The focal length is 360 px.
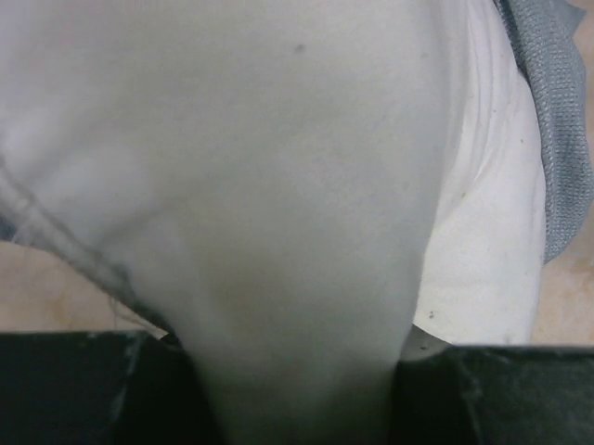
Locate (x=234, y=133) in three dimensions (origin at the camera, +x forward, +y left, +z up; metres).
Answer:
(0.080, 0.012, 0.019)

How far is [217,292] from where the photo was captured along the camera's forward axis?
0.076 m

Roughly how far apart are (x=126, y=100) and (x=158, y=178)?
1.9 cm

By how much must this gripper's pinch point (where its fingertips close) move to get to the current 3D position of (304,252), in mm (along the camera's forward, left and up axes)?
(-71, -2, 12)

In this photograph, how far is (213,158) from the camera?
0.259ft

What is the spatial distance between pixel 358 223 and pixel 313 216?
0.012 m

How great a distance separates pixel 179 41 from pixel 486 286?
0.500ft

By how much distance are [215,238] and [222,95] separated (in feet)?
0.103

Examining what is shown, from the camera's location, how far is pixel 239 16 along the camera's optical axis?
0.080 m

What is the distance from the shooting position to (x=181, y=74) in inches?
3.15

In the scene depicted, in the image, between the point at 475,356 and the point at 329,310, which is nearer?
the point at 475,356

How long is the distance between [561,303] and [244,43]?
451 millimetres

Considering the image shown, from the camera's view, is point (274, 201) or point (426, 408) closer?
point (426, 408)

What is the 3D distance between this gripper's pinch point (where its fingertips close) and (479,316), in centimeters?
8.4

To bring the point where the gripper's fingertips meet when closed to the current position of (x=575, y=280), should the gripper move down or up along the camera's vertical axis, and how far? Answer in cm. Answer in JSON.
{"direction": "down", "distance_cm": 4.8}

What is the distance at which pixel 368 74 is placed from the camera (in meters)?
0.091

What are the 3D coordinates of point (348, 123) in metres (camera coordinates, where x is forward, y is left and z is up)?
(0.088, -0.014, 0.024)

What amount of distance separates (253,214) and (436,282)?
0.098 meters

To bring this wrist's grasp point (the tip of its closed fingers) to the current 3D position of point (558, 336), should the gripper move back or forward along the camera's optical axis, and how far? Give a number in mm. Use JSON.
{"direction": "forward", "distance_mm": 224}

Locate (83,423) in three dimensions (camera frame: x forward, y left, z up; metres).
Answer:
(0.030, 0.017, -0.017)

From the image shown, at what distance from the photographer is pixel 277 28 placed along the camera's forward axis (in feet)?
0.269

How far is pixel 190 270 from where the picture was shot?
7.7 centimetres

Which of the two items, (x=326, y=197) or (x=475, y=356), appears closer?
(x=475, y=356)

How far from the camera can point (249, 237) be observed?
0.254 ft

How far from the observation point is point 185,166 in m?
0.079
